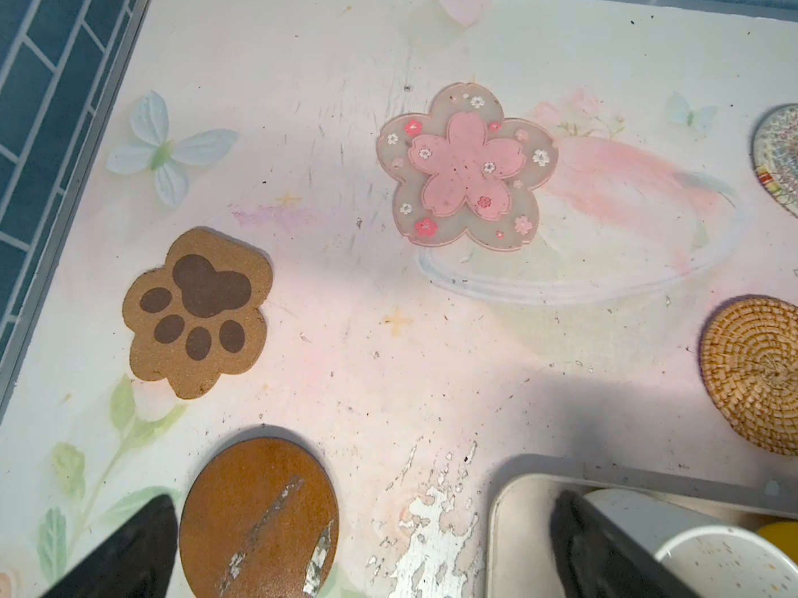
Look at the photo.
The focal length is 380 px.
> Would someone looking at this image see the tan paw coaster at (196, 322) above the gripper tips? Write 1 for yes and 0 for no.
1.
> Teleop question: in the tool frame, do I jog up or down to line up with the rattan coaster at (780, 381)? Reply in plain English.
For pointing at the rattan coaster at (780, 381), the required vertical shift in the gripper's own frame is down.
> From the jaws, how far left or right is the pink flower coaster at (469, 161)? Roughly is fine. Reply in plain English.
Should be 9 centimeters to the right.
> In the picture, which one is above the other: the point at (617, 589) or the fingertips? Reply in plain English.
The fingertips appear above the point at (617, 589) in the picture.
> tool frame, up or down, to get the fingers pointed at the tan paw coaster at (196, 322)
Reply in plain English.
In the gripper's frame, pointing straight at the tan paw coaster at (196, 322) requires the gripper to move down.
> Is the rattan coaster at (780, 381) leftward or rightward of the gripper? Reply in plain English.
Right, no doubt.
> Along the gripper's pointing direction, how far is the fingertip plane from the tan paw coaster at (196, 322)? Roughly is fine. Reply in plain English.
Close to 19 centimeters.
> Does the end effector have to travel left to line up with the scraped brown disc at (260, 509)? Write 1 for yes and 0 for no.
1
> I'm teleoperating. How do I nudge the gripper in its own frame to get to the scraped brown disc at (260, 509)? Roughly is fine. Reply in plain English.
Go 7 centimeters to the left, 17 centimeters down and 11 centimeters forward.
